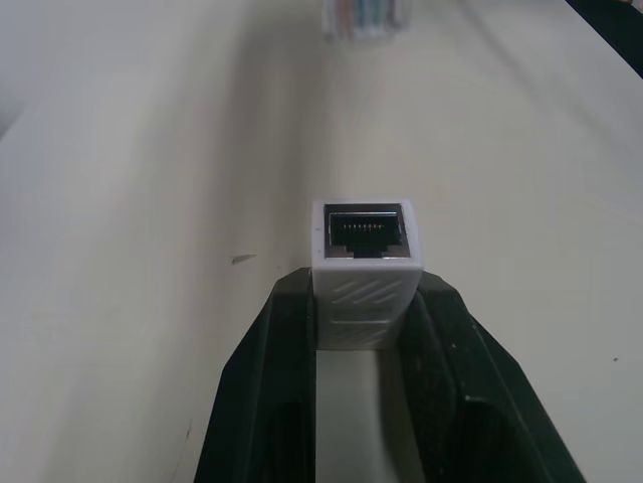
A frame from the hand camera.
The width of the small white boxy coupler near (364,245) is 0.020m.
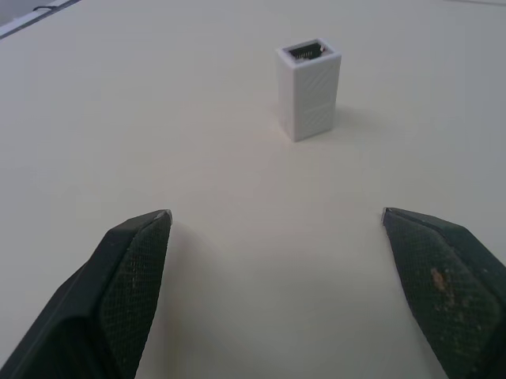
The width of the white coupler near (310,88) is 0.024m.
